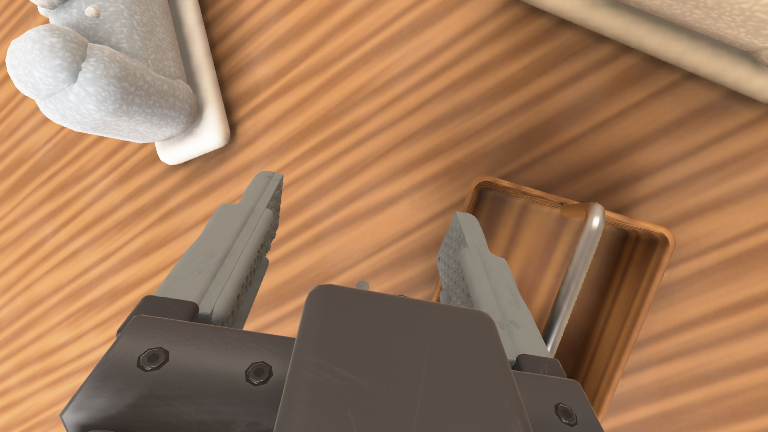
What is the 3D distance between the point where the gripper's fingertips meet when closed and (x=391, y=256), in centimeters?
9.0

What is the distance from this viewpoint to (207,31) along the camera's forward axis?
283 mm

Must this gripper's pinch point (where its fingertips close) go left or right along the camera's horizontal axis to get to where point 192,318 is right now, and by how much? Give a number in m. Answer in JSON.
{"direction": "left", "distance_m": 0.035}

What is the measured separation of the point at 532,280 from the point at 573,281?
0.350 feet

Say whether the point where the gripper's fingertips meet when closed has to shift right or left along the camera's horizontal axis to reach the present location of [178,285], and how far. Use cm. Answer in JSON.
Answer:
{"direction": "left", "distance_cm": 4.2}

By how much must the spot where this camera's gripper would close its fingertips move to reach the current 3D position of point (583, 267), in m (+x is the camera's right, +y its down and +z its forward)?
(0.072, 0.015, -0.045)

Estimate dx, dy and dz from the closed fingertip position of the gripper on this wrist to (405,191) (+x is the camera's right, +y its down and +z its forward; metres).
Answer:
(0.023, -0.018, 0.081)

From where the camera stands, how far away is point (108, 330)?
322 millimetres

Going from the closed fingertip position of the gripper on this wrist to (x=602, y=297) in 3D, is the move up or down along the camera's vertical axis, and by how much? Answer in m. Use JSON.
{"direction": "down", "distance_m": 0.045}

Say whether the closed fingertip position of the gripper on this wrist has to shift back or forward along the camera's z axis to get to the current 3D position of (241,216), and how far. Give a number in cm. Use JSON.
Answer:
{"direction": "back", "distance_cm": 4.5}

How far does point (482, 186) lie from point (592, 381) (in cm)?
11.5

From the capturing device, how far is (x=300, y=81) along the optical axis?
260 millimetres

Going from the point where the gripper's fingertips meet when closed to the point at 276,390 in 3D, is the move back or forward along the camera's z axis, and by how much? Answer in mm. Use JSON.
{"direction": "back", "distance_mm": 97}

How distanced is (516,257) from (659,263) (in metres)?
0.075

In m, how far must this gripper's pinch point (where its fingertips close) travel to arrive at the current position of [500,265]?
0.061

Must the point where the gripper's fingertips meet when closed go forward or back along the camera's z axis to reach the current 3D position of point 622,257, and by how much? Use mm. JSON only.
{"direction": "forward", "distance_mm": 34}

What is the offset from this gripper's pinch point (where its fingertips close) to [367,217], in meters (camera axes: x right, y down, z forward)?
(-0.003, 0.000, 0.089)

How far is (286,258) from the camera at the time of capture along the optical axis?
267 mm

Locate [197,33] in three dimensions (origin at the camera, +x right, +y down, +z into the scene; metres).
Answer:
(-0.142, -0.138, 0.267)

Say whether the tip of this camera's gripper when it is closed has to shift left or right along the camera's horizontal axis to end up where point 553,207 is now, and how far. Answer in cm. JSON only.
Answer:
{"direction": "right", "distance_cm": 10.8}
